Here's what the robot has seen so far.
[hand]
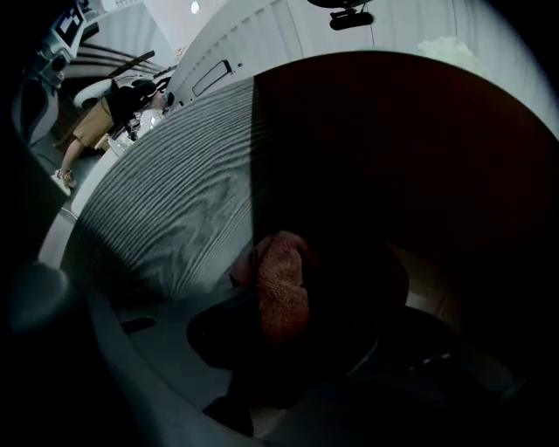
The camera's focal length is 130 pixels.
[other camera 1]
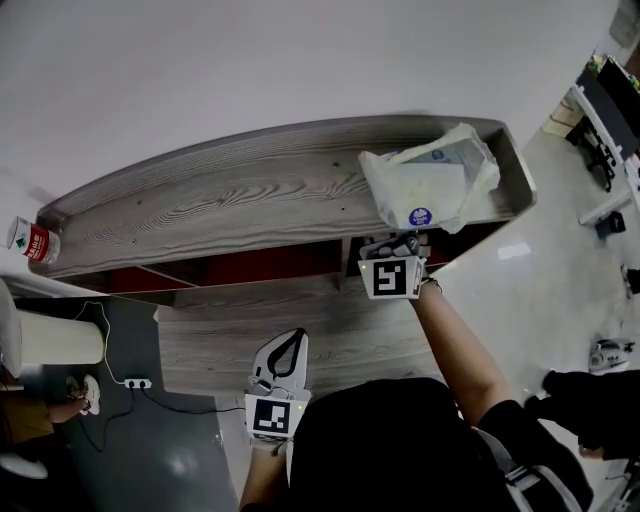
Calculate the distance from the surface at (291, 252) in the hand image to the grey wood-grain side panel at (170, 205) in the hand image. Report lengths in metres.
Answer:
Roughly 0.081 m.
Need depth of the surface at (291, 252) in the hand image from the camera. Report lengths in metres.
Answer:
Roughly 0.095 m.
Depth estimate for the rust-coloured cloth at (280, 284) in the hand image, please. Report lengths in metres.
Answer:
Roughly 0.082 m.
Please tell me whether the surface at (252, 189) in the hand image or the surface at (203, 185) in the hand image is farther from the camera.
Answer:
The surface at (252, 189) in the hand image.
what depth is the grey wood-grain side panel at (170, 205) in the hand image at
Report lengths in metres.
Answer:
Roughly 0.054 m.
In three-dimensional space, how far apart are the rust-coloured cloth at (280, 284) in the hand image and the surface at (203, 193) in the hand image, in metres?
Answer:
Roughly 0.073 m.
